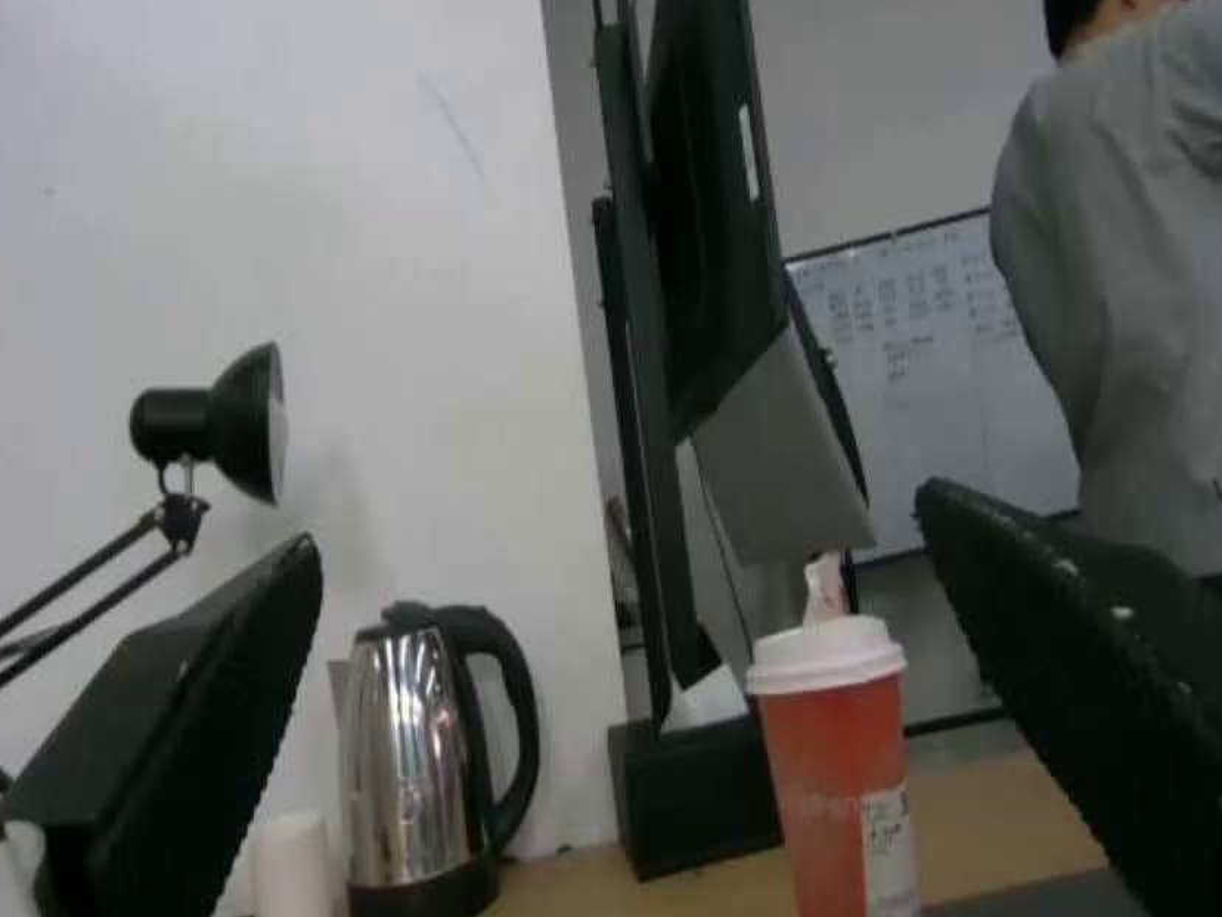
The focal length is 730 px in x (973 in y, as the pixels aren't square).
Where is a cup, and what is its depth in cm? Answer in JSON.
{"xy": [839, 798], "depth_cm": 38.2}
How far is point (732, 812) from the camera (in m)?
0.72
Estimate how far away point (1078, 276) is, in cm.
116.9
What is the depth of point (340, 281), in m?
0.89
